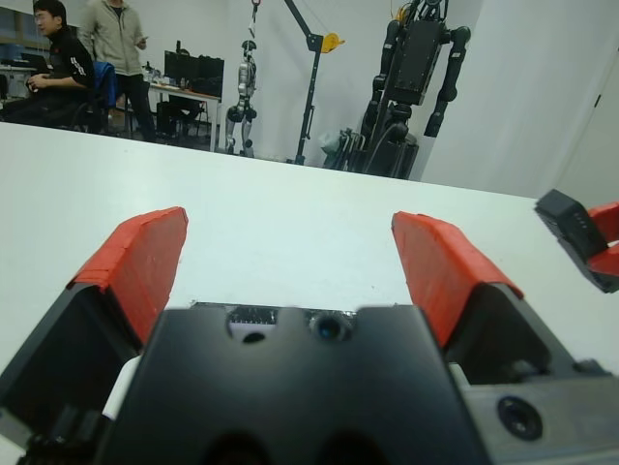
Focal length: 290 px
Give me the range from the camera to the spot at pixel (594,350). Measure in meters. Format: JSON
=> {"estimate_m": 0.242}
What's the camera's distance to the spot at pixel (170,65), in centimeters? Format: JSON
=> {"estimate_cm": 284.1}
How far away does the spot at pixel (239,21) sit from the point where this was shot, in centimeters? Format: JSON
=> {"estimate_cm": 258.7}
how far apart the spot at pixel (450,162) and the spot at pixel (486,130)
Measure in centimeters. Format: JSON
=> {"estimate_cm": 39.3}
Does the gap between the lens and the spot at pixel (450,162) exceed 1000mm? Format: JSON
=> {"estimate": true}
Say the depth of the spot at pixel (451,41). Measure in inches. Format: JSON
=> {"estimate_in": 65.5}
